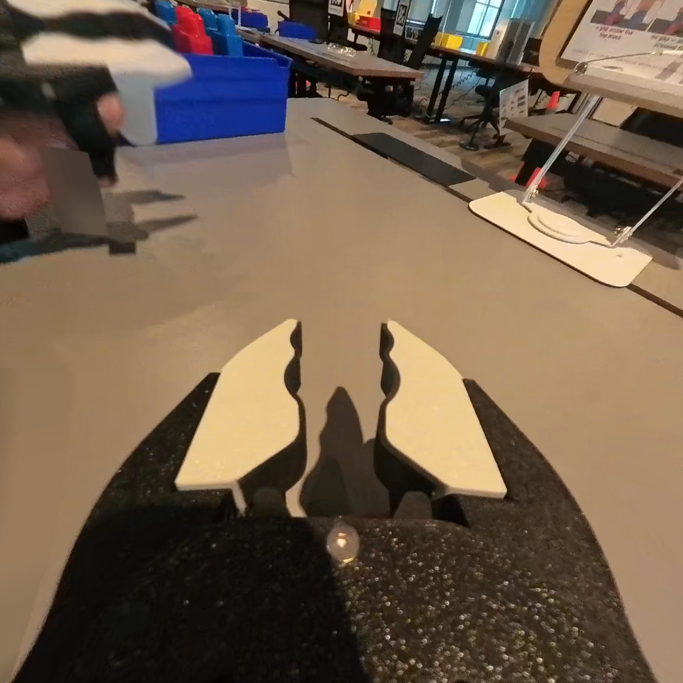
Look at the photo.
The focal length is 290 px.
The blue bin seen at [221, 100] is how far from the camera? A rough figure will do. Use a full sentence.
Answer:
The distance between the lens and the blue bin seen at [221, 100] is 444 mm.
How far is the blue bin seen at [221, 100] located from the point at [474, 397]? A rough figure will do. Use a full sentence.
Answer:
The direct distance between the blue bin seen at [221, 100] and the point at [474, 397] works out to 576 mm.
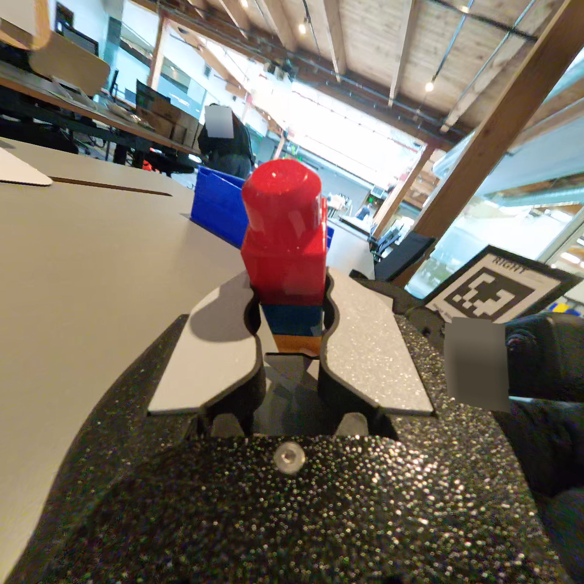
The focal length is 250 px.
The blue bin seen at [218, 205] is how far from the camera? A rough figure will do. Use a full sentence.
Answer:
The distance between the lens and the blue bin seen at [218, 205] is 491 mm.
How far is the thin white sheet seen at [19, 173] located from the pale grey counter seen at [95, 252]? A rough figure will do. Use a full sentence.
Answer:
The direct distance between the thin white sheet seen at [19, 173] and the pale grey counter seen at [95, 252] works out to 206 mm.
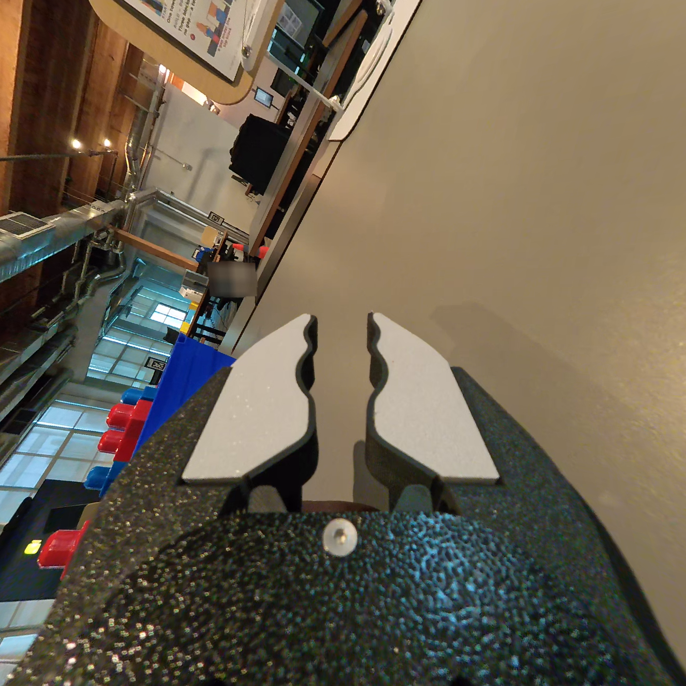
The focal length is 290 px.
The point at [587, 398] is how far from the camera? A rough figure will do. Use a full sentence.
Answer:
The distance between the lens and the point at [587, 398] is 87 mm.
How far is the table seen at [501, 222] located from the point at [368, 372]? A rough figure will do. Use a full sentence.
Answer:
The direct distance between the table seen at [501, 222] and the point at [368, 372] works out to 107 mm.
